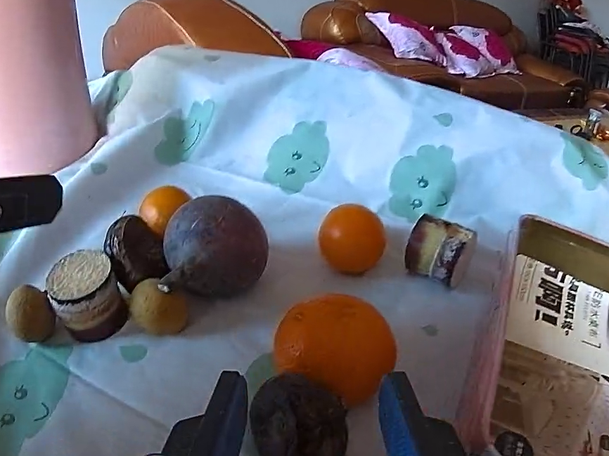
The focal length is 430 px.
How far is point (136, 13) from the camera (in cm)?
120.8
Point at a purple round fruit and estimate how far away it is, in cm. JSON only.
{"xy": [216, 246], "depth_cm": 18.5}
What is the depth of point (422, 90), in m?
0.305
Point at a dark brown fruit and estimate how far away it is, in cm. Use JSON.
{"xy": [298, 424], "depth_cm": 12.8}
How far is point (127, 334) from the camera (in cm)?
18.9
